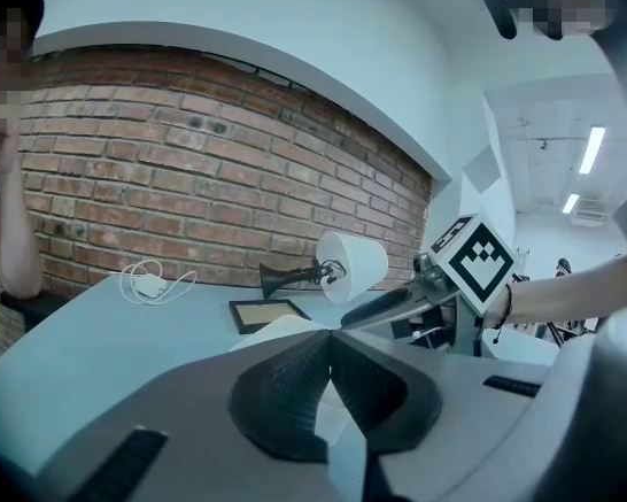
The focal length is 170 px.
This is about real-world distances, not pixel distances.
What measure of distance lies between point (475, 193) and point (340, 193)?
950mm

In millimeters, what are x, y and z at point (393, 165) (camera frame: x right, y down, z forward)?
(360, -391, 693)

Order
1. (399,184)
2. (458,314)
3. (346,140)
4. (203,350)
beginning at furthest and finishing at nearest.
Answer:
1. (399,184)
2. (346,140)
3. (203,350)
4. (458,314)

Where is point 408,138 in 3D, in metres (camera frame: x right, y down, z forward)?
(0.369, -0.449, 0.553)

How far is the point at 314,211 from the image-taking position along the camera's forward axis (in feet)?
1.85

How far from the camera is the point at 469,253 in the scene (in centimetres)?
11.3

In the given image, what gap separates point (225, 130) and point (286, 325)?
0.52m

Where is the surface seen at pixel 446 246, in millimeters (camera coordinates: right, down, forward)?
(119, -4, 130)

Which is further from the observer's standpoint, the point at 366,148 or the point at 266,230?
the point at 366,148

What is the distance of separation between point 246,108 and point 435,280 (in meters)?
0.61

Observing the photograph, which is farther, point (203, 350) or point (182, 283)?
point (182, 283)

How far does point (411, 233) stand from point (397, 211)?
0.548 feet

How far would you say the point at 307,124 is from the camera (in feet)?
1.63

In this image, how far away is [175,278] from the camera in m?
0.41

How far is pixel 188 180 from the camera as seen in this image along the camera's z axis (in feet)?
1.28

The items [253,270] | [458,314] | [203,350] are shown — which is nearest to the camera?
[458,314]

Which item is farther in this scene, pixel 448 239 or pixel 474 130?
pixel 474 130

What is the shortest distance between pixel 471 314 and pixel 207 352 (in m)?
0.33

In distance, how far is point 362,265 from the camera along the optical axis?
42.4 cm

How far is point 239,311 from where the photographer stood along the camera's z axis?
0.34m

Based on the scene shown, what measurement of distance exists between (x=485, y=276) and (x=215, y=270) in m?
0.55

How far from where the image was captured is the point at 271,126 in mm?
454

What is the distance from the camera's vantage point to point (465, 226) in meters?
0.12
